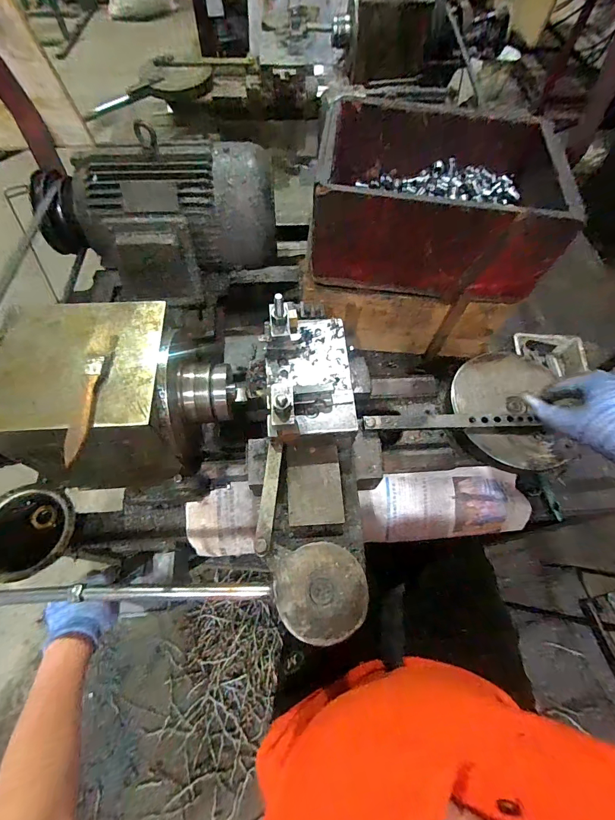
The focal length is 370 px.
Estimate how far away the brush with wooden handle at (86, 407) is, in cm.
35.7
